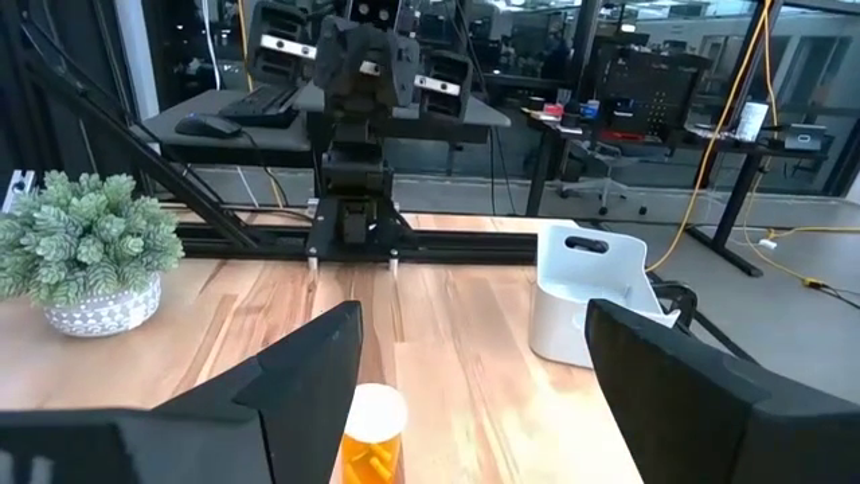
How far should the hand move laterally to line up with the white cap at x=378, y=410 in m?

Left 0.053m

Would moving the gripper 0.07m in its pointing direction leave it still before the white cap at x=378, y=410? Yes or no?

Yes

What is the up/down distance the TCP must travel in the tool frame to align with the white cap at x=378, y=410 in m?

Down 0.152m

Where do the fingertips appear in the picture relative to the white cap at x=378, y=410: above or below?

Above

